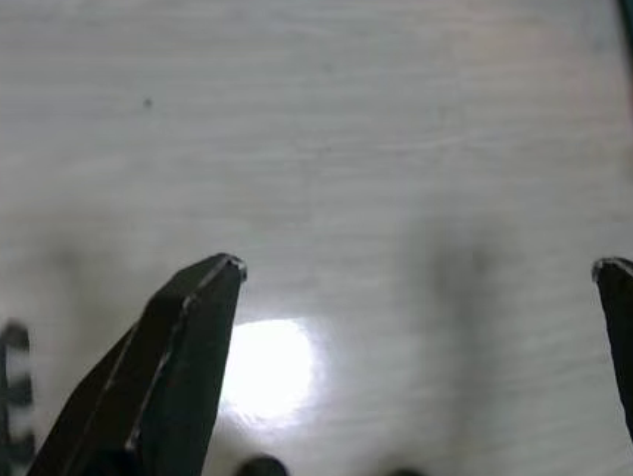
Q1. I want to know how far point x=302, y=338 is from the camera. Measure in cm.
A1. 64.0 cm

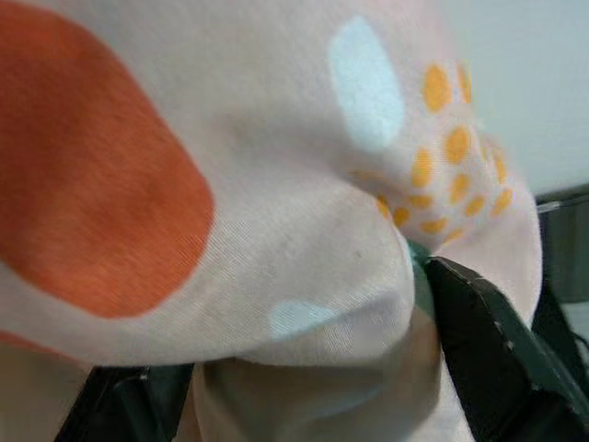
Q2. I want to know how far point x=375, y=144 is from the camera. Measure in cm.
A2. 6.3 cm

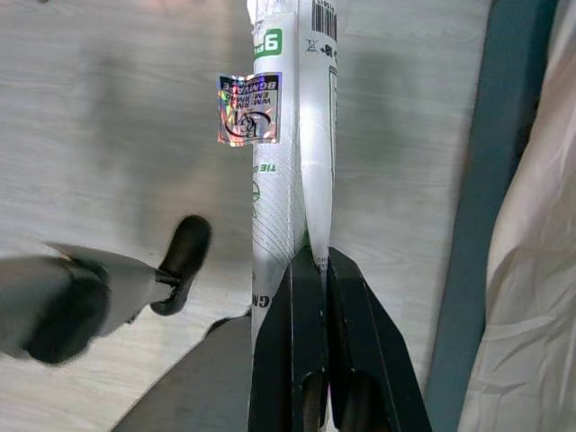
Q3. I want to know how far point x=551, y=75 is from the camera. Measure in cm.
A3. 31.0 cm

